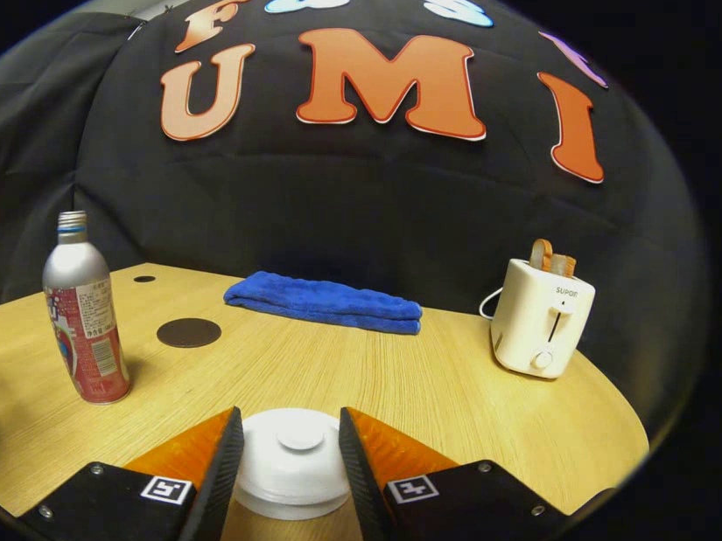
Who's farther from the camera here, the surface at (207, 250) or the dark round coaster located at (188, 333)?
The surface at (207, 250).
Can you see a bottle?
Yes.
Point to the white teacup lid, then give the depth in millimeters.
(294, 461), 107mm
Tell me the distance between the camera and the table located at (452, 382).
340mm.
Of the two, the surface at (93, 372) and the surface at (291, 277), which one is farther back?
The surface at (291, 277).
